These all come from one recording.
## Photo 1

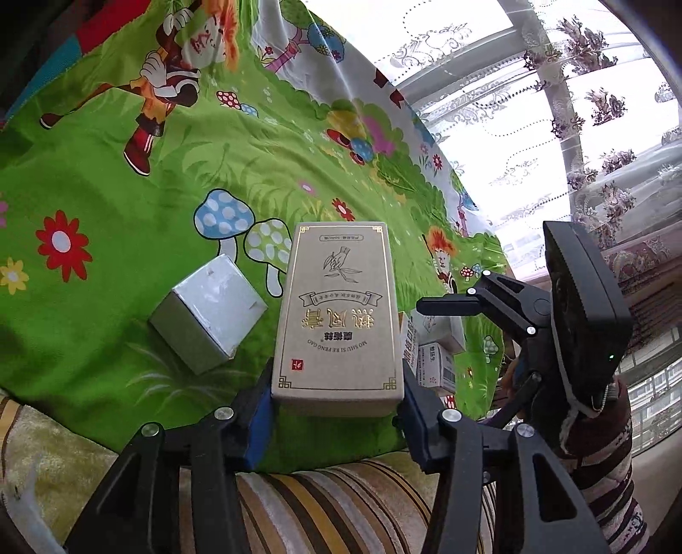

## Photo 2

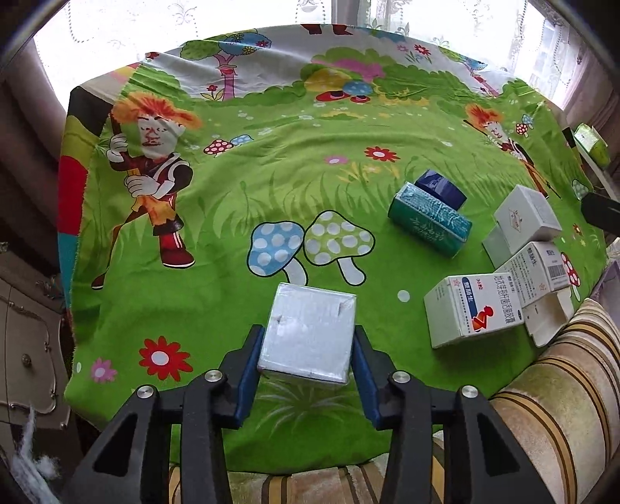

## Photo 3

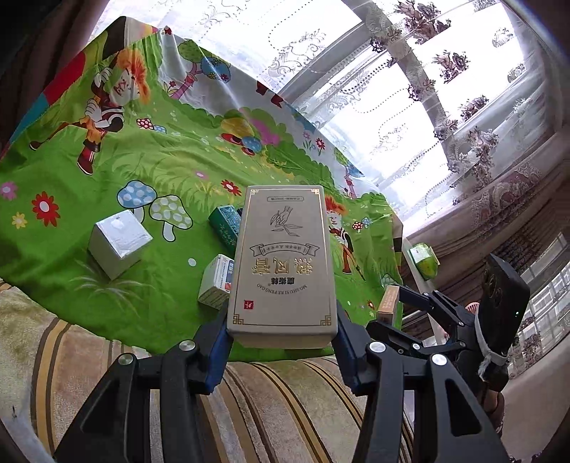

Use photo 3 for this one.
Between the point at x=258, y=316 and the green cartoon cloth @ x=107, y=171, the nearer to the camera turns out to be the point at x=258, y=316.
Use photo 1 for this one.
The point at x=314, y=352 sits 10.1 centimetres from the camera.
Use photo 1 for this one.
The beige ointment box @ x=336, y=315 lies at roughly 11.0 centimetres from the camera.
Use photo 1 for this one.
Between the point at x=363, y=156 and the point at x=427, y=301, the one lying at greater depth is the point at x=363, y=156.
